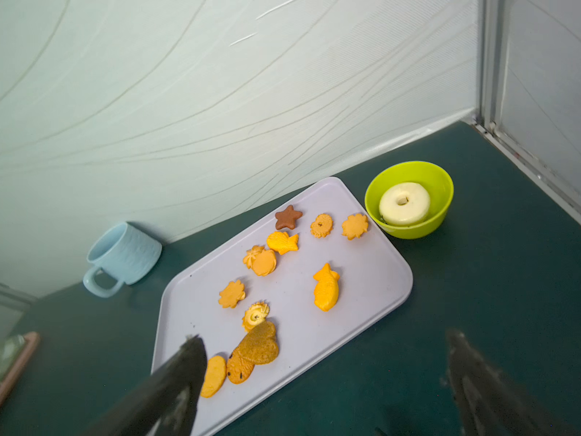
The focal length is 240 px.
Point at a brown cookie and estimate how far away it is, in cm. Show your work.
Location: (240, 368)
Edge pixels: (228, 359), (248, 378)
Size in the image = √((248 - 228)² + (378 - 359)²) = 28 px
Physical size ≈ 3.7 cm
Depth = focal length × physical size / size in the image = 240 × 3.7 / 28 = 31.7 cm
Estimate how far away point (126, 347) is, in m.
0.417
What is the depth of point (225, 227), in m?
0.541
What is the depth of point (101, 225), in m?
0.579
